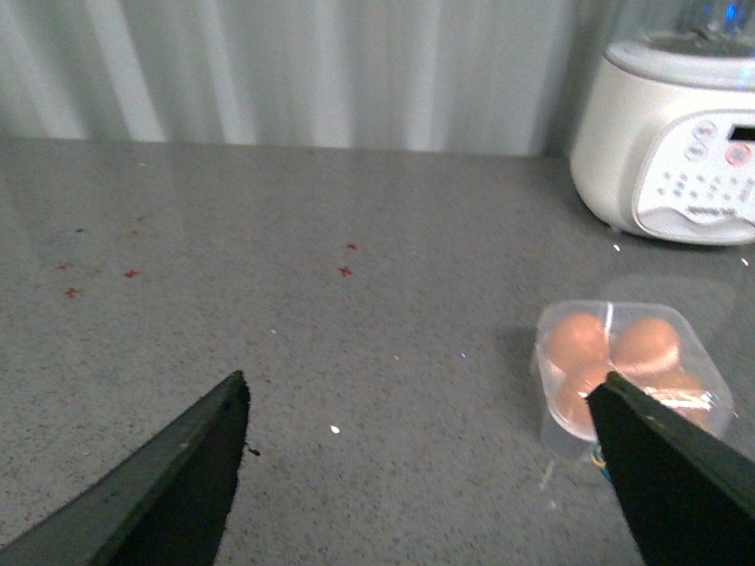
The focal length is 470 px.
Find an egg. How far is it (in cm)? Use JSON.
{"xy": [578, 342], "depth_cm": 30.8}
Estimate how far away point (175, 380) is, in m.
0.349
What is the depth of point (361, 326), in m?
0.403
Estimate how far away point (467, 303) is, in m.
0.431
